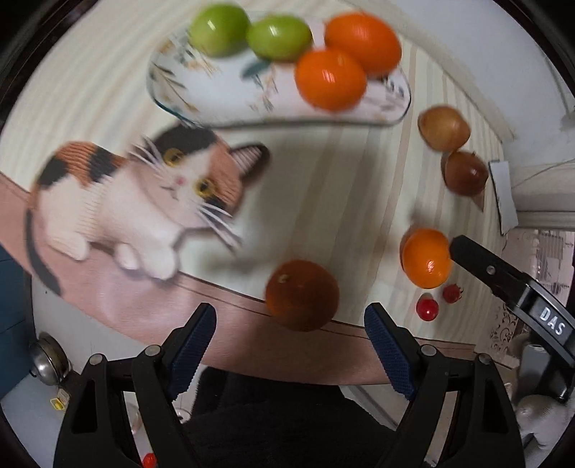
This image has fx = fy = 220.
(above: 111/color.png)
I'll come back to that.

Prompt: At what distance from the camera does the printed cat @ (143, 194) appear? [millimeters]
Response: about 156 mm

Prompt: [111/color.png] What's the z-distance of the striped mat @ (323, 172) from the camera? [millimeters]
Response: about 195 mm

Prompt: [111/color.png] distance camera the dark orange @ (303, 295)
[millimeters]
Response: about 144 mm

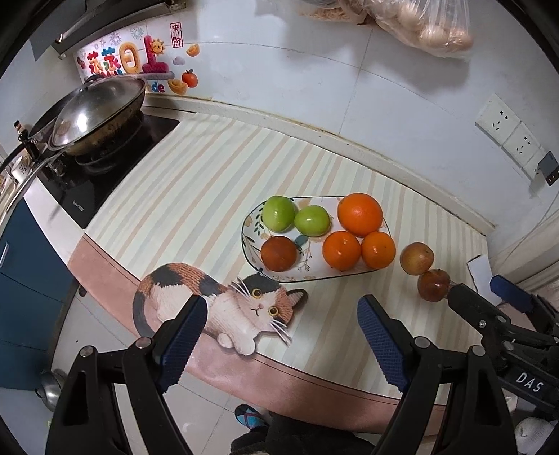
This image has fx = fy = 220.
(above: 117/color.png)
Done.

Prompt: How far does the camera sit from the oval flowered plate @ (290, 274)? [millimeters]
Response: about 355 mm

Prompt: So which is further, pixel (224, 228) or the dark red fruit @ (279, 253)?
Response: pixel (224, 228)

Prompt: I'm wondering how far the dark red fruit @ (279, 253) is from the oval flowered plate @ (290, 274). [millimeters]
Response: about 51 mm

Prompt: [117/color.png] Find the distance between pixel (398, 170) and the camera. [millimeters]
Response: about 484 mm

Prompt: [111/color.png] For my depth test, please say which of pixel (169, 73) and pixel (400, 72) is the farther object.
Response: pixel (400, 72)

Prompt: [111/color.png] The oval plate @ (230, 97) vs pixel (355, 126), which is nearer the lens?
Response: the oval plate @ (230, 97)

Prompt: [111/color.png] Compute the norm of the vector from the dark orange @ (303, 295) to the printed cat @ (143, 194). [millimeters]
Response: about 155 mm

